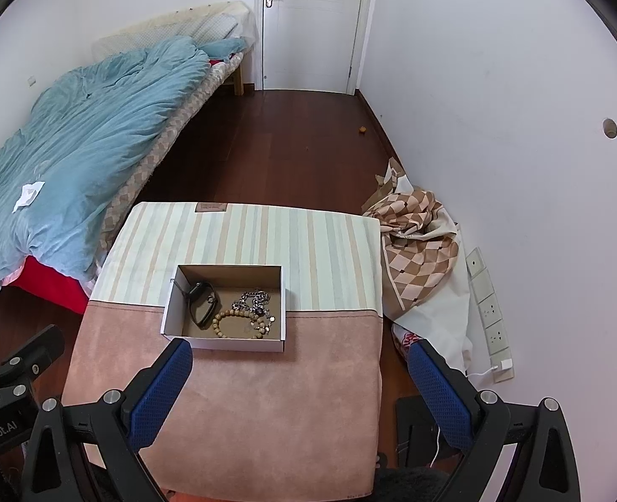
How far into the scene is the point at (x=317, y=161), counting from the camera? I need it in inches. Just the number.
56.5
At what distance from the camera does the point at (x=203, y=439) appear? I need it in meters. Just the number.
0.289
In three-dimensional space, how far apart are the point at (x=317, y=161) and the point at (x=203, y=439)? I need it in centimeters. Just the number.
140.9
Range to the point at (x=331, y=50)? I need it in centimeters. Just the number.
177.7
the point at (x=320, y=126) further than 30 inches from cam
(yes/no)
yes
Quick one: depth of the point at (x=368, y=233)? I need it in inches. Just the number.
21.9
